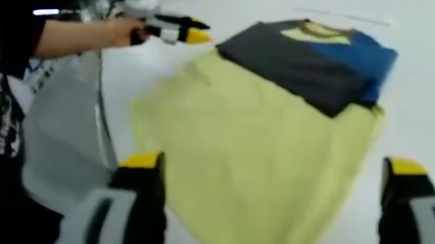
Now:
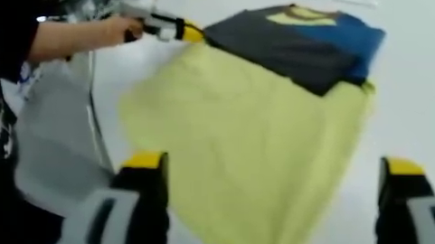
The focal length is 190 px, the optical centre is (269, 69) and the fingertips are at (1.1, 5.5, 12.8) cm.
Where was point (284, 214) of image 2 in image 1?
[288, 230]
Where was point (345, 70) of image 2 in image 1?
[357, 92]
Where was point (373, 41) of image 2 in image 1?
[386, 62]
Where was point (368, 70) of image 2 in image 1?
[379, 92]
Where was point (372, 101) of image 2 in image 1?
[380, 124]
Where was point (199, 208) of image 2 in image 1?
[203, 217]
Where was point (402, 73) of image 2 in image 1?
[412, 96]
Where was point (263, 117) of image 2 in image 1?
[274, 135]
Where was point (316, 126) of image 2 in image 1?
[325, 147]
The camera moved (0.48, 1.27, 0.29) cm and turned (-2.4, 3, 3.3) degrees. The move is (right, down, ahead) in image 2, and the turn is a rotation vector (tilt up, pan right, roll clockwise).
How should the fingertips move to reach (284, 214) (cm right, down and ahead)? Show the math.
Match in image 1: (288, 230)
Lens distortion: too large to triangulate
Estimated depth ≈ 12.3 cm
Right of the camera ≈ 1.2 cm
Down from the camera ≈ 12.0 cm
From the fingertips = (right, down, depth) - fingertips = (1.2, 12.0, 12.3) - (1.1, 5.5, 12.8) = (0.1, 6.5, -0.5) cm
Between the fingers? no
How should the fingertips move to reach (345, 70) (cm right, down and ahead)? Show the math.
Match in image 1: (357, 92)
Lens distortion: small
With the camera's turn undone = (357, 92) rotated by (2.4, -3, -3.3) degrees = (346, 79)
Shift in y = 79 - 70 = 9 px, too small to triangulate
Estimated depth ≈ 23.7 cm
Right of the camera ≈ 10.0 cm
Down from the camera ≈ 0.1 cm
From the fingertips = (right, down, depth) - fingertips = (10.0, 0.1, 23.7) - (1.1, 5.5, 12.8) = (8.9, -5.4, 10.9) cm
Between the fingers? no
